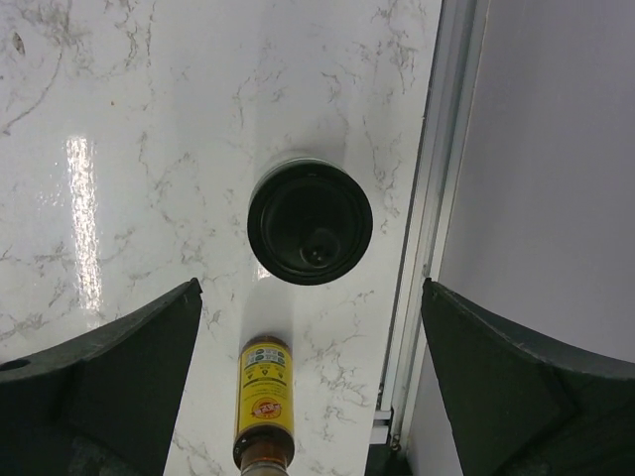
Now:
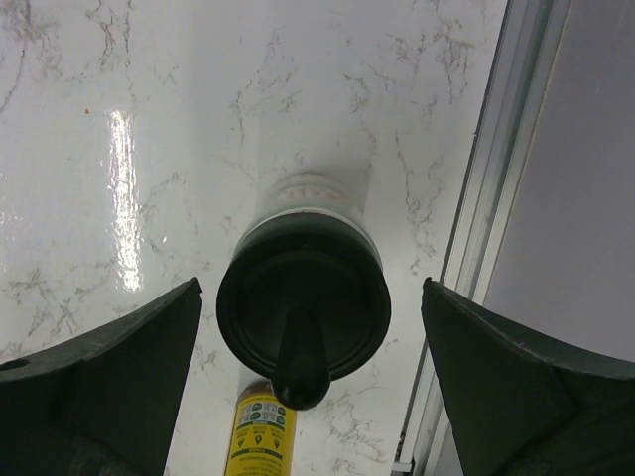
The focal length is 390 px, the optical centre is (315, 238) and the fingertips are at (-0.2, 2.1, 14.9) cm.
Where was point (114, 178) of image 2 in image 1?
[134, 159]
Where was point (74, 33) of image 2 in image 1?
[105, 40]
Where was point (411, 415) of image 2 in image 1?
[388, 362]
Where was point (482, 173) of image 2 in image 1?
[431, 151]
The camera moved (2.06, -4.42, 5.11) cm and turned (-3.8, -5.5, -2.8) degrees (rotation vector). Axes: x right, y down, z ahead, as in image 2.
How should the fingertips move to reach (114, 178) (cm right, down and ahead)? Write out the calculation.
In image 1: (134, 159)
Lens distortion: small
Corrected for the turn = (134, 159) rotated by (3.8, 5.5, 2.8) degrees = (180, 128)
Disparity in x = 180 - 114 = 66 px
Pixels from centre = 180 - 315 = -135 px
Depth = (focal length * move right - pixels from centre * move ahead) / disparity = (390 * 2.06 - (-135) * 5.11) / 66 = (803.4 - (-689.85)) / 66 = 1493.25 / 66 = 22.6 cm
Right of the camera ≈ -11.8 cm
Down from the camera ≈ -3.6 cm
Offset = (right, down, depth) - fingertips = (-11.8, -3.6, 22.6) - (-0.2, 2.1, 14.9) = (-11.6, -5.7, 7.7) cm
Between the fingers? no
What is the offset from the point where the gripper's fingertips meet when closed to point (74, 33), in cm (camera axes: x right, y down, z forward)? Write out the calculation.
In image 1: (105, 40)
Lens distortion: small
Corrected for the turn = (105, 40) rotated by (3.8, 5.5, 2.8) degrees = (155, 7)
Disparity in x = 155 - 74 = 81 px
Pixels from centre = 155 - 315 = -160 px
Depth = (focal length * move right - pixels from centre * move ahead) / disparity = (390 * 2.06 - (-160) * 5.11) / 81 = (803.4 - (-817.6)) / 81 = 1621 / 81 = 20.0 cm
Right of the camera ≈ -12.5 cm
Down from the camera ≈ -10.7 cm
Offset = (right, down, depth) - fingertips = (-12.5, -10.7, 20.0) - (-0.2, 2.1, 14.9) = (-12.3, -12.8, 5.1) cm
Between the fingers? no
